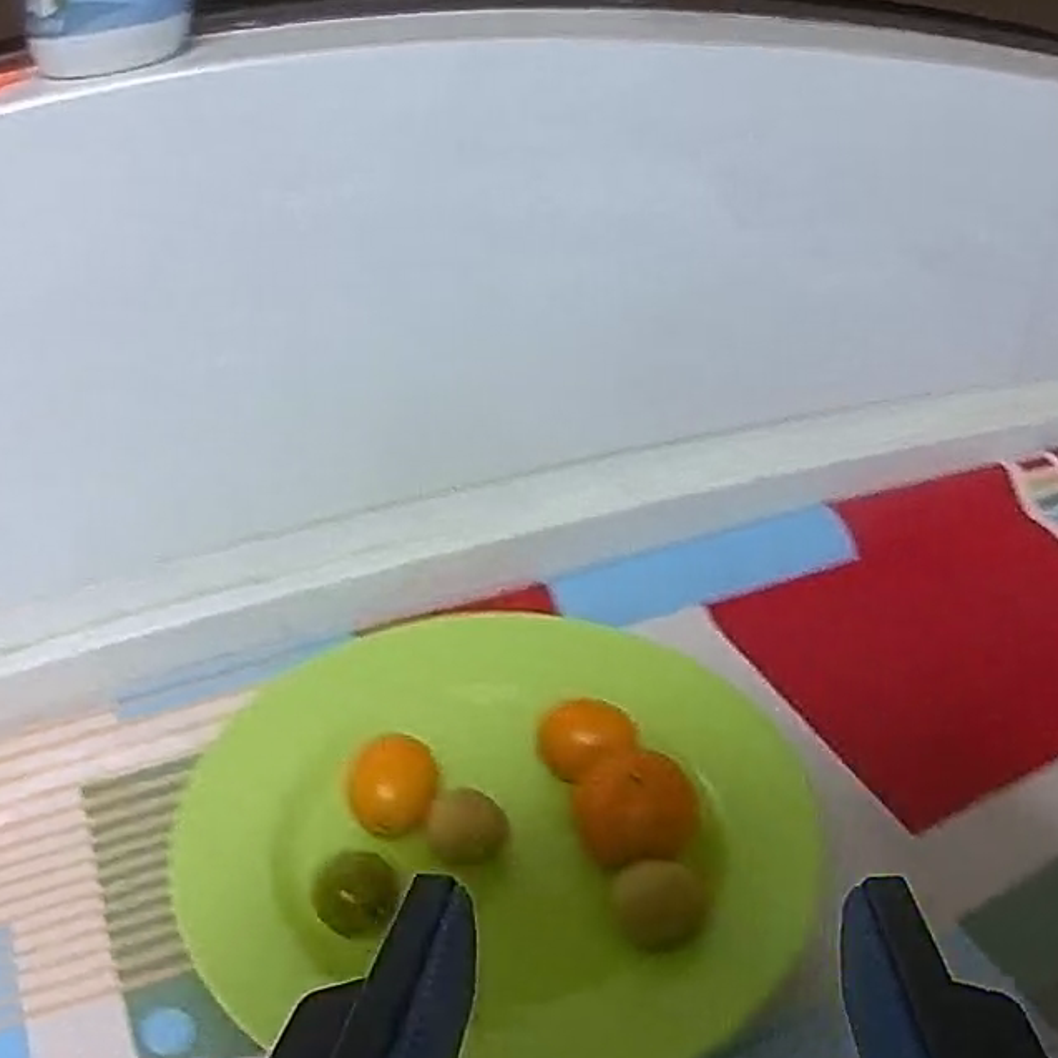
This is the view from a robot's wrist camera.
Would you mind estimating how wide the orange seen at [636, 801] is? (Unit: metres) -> 0.040
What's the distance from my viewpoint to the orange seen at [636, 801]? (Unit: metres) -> 0.324
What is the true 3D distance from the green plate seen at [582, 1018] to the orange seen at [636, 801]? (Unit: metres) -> 0.073
